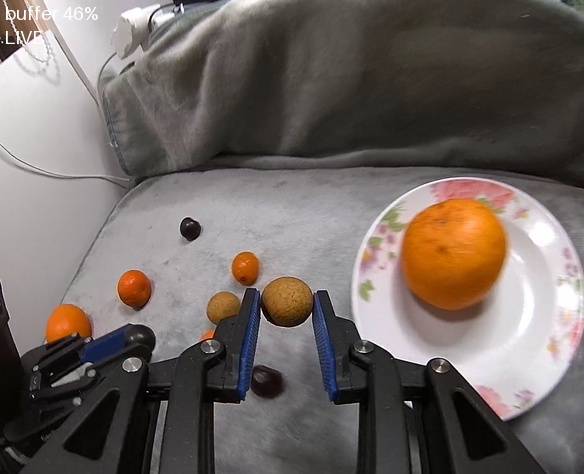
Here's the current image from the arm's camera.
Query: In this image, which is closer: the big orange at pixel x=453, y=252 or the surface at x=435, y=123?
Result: The big orange at pixel x=453, y=252
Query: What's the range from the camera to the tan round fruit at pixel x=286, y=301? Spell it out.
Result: Five inches
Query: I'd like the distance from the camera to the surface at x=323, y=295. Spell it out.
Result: Five inches
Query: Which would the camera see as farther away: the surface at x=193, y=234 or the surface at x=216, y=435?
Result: The surface at x=193, y=234
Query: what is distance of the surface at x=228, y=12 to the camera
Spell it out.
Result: Seven inches
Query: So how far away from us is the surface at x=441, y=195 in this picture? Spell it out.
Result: Seven inches
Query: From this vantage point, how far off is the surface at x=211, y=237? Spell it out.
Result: Eleven inches
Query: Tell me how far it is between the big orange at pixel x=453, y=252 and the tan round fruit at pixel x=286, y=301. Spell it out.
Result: Three inches
